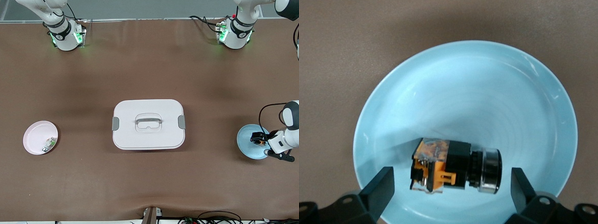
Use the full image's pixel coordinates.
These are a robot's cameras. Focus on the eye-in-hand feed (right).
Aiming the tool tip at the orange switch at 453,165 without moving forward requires 0.002 metres to the right and 0.019 metres up.
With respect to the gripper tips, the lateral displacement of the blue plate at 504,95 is 0.044 metres to the right.
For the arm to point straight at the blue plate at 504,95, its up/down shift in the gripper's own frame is 0.068 metres up.
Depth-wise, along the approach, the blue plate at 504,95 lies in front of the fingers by 0.010 metres.
